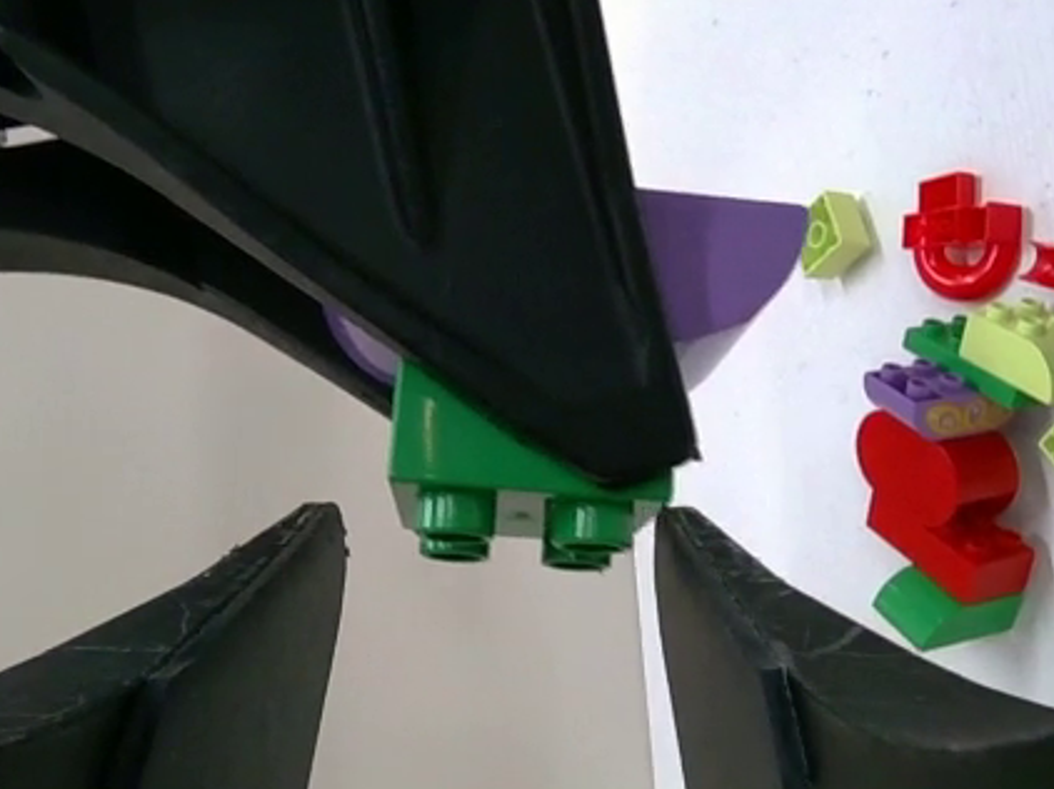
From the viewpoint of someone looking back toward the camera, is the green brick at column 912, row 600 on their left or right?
left

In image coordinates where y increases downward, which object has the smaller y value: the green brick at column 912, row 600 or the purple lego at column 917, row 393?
the purple lego

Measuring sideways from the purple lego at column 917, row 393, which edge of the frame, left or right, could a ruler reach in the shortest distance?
right

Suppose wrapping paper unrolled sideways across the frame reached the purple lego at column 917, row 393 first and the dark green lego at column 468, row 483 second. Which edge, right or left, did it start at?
right

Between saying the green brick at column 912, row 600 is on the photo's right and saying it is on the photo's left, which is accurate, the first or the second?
the first

